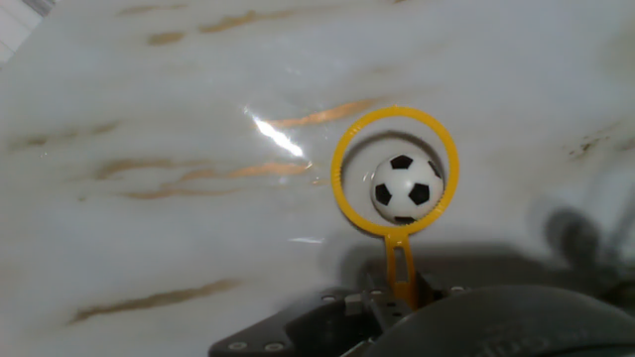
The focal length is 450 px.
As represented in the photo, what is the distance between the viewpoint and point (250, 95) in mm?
243

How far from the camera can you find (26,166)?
0.240 meters

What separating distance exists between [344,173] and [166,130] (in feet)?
0.324

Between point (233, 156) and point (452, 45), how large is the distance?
13.4cm

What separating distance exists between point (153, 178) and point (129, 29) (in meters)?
0.082

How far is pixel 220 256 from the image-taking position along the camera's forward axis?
0.785ft

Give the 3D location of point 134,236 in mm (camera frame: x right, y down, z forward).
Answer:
(-101, 30, 239)

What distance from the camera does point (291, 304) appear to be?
23.8cm

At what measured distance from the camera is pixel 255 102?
24.3 centimetres

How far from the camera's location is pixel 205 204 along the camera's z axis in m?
0.241

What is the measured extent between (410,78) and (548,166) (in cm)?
8.8

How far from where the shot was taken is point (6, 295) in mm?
236

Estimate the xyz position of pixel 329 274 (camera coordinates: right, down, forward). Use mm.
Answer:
(3, 50, 240)

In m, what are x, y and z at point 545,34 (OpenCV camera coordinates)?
(0.121, -0.080, 0.247)

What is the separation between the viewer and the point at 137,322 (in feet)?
0.777

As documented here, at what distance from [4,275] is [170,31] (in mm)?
156

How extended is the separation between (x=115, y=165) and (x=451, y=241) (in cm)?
18.5

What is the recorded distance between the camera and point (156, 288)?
23.8 cm
